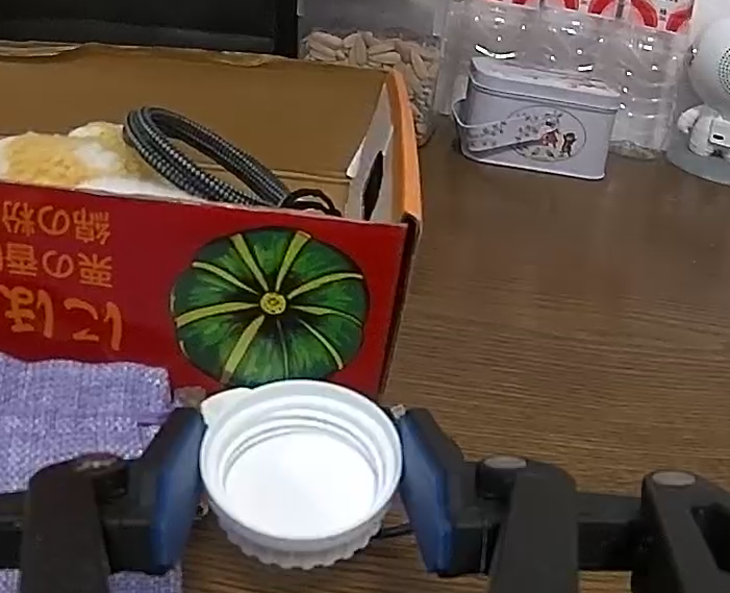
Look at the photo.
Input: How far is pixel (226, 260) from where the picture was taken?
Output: 22.3 centimeters
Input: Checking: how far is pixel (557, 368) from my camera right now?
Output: 29.8 centimeters
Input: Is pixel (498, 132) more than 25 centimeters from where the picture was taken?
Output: Yes
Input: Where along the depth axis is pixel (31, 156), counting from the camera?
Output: 26.8 centimeters
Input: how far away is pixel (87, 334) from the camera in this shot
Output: 23.7 centimeters
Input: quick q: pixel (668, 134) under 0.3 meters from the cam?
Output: No
